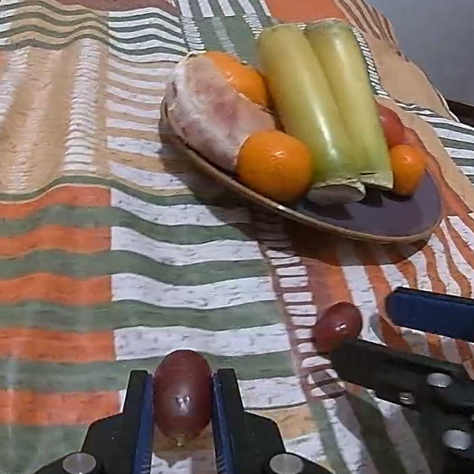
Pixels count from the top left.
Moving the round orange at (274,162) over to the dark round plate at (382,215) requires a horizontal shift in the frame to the right.
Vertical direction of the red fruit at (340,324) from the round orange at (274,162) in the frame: down
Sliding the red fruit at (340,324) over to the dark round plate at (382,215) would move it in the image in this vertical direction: up.
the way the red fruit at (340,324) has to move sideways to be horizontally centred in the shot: left.
